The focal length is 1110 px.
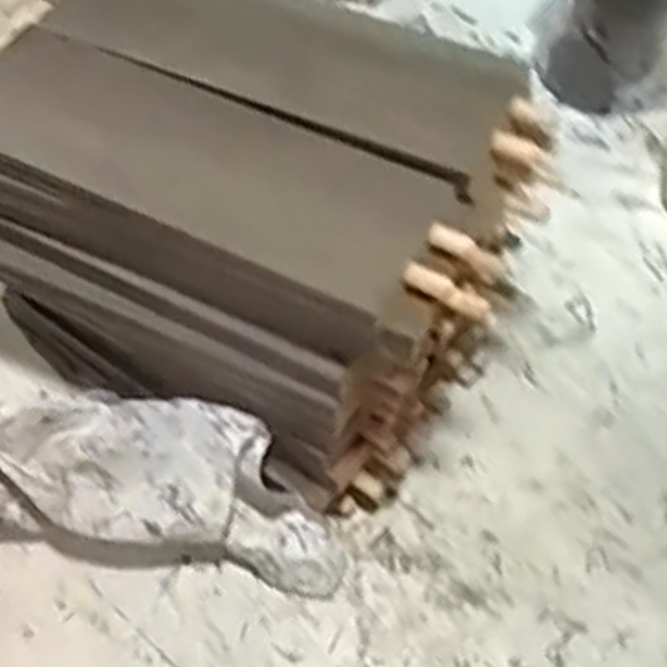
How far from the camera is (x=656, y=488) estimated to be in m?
0.529

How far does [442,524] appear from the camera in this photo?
0.521 m

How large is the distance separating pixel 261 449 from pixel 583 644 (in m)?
0.166

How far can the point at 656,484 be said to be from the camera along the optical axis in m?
0.530

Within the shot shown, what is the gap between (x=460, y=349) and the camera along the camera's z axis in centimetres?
55.0

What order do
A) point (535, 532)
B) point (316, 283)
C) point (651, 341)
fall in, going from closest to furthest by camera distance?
point (316, 283)
point (535, 532)
point (651, 341)

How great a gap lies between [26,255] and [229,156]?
121 millimetres

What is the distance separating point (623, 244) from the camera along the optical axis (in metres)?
0.611

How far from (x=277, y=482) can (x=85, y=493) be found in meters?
0.085

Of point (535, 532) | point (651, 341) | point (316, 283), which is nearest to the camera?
point (316, 283)

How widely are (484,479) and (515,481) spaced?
0.015 metres

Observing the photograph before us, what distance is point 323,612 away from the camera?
0.500 m

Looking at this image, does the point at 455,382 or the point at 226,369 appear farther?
the point at 455,382

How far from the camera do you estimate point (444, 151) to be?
1.414ft

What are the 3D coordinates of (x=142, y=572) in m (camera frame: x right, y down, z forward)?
(-0.088, 0.110, 0.511)

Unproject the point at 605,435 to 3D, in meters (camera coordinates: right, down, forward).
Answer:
(0.135, 0.050, 0.548)

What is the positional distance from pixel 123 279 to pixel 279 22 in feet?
0.413

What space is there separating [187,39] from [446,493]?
0.240m

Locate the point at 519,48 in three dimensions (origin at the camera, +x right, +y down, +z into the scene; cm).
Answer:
(11.8, -18.0, 70.1)

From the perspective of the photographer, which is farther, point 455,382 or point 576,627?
point 455,382

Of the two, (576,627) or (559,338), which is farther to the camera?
(559,338)

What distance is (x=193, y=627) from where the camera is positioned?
497mm

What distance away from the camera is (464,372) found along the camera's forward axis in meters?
0.553
